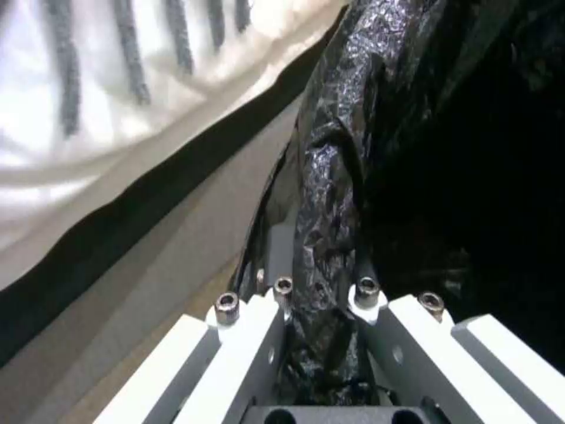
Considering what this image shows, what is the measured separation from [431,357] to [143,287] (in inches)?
18.29

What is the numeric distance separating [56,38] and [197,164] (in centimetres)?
23.0

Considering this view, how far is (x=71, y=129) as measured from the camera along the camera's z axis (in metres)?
0.21

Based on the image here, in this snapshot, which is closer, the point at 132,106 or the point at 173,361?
the point at 173,361

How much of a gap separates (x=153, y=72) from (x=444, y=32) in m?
0.23

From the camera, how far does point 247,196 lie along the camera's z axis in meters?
0.56

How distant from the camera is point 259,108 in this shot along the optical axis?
1.645ft

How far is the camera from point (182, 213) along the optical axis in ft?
1.48

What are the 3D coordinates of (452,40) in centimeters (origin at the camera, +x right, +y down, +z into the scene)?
(7.9, -6.2, 13.5)

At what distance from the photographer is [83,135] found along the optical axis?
0.703 feet

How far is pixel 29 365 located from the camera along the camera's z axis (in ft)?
1.17

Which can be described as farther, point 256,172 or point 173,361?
point 256,172

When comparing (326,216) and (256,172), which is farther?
(256,172)

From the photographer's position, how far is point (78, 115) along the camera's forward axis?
208 mm

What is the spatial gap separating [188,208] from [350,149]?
39.0 cm

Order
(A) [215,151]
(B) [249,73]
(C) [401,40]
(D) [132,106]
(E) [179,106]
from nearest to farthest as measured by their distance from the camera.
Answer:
(C) [401,40] → (D) [132,106] → (E) [179,106] → (B) [249,73] → (A) [215,151]

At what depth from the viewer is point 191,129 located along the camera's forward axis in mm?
342

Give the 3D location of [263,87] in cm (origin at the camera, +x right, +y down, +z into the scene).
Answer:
(-2.9, -13.9, 42.1)

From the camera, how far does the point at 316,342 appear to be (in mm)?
90

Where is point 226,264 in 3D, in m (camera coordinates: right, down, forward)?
(-0.115, 0.074, 0.575)

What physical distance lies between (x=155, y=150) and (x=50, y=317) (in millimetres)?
180

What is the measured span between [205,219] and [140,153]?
0.687 feet

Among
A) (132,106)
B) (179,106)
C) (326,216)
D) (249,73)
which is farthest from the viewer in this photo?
(249,73)
